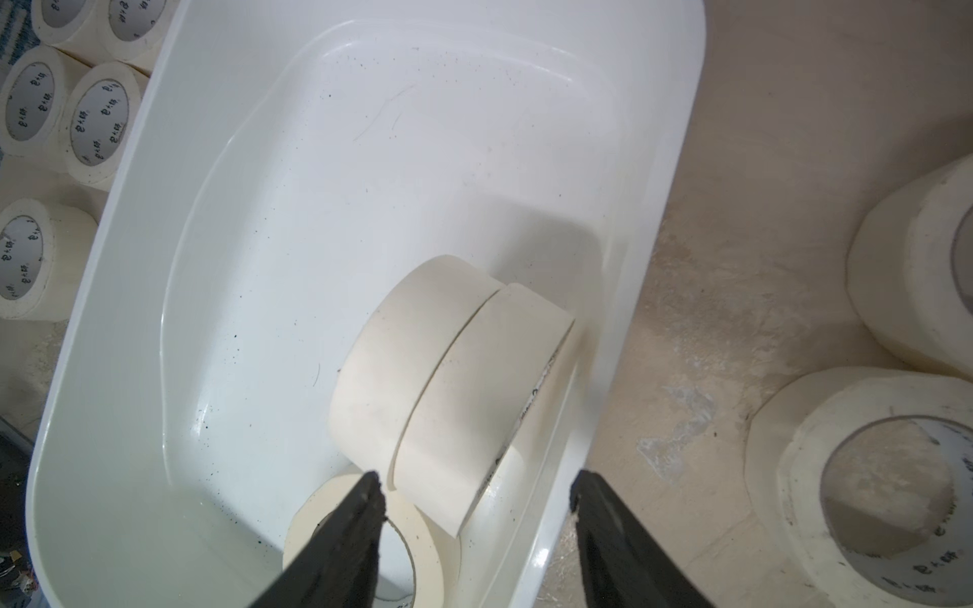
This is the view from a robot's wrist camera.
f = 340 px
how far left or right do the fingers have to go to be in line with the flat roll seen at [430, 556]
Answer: 3.2 centimetres to the left
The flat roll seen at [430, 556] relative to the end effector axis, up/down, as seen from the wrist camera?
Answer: 13.7 centimetres down
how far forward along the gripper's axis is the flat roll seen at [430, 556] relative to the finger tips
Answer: 6.0 centimetres
